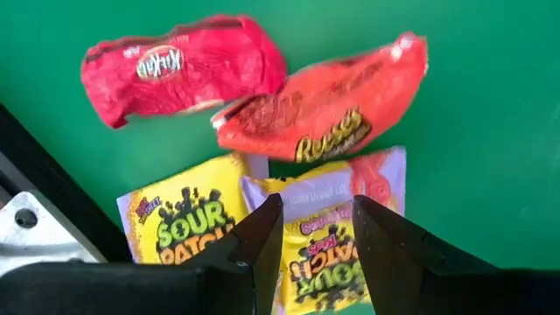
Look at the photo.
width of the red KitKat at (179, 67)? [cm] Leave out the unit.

3.1

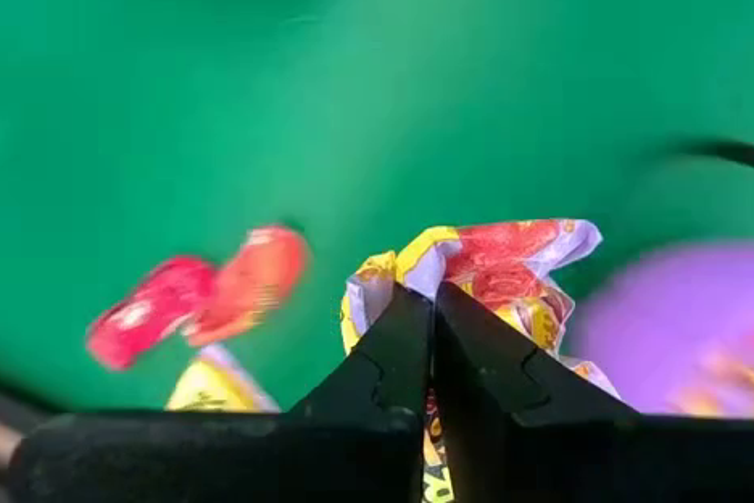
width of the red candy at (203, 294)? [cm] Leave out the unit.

3.1

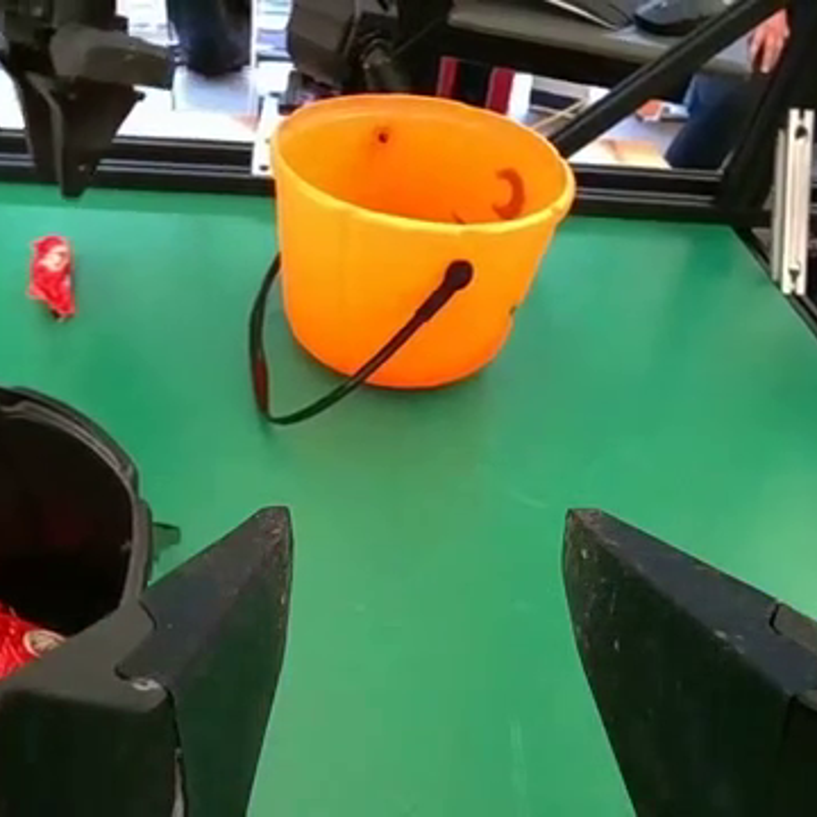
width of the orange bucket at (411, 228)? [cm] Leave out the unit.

15.7

